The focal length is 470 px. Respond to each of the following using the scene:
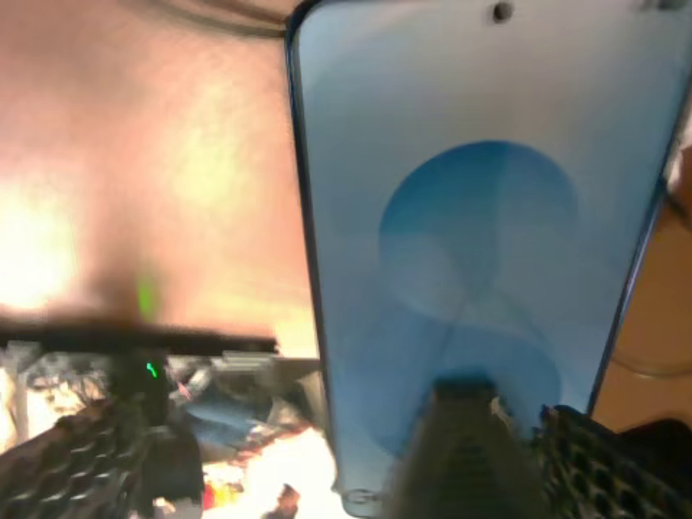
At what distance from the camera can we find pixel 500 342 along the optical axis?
119 mm

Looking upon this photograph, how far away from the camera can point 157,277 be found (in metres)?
0.39

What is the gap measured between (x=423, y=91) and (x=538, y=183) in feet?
0.10

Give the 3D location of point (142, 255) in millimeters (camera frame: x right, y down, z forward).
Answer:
(-155, -3, 356)

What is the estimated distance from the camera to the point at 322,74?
0.271 feet

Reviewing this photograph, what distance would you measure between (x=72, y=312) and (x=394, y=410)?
14.52 inches

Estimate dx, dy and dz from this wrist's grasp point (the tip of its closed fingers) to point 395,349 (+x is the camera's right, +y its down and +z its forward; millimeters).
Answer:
(13, -11, 24)

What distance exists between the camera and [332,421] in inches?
5.20

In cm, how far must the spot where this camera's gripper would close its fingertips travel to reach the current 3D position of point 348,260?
3.5

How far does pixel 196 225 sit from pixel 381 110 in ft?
0.91

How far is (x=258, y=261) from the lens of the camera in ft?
1.37

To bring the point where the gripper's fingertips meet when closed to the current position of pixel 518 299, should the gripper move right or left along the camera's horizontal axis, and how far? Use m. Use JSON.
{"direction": "right", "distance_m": 0.042}

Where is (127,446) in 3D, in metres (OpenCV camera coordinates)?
(-0.042, 0.036, 0.090)

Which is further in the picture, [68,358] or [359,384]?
[68,358]

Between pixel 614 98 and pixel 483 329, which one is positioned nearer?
pixel 614 98

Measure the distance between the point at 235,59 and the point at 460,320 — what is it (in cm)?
17.6

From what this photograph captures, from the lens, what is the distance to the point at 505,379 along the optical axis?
0.12 metres

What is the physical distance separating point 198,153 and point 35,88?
0.280 feet

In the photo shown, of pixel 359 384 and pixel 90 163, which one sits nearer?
pixel 359 384

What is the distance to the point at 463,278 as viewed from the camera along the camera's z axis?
109 millimetres

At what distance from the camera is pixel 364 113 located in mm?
87

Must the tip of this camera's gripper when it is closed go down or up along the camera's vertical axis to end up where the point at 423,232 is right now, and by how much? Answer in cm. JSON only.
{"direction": "up", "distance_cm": 4.0}

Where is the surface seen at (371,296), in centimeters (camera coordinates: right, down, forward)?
(0.6, 0.9, 11.1)

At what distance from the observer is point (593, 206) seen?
0.10 metres

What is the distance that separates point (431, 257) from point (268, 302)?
1.368 ft

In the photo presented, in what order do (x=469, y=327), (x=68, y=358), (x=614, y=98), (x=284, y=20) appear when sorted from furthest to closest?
(x=68, y=358)
(x=284, y=20)
(x=469, y=327)
(x=614, y=98)

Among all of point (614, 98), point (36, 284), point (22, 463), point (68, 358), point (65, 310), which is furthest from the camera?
point (68, 358)
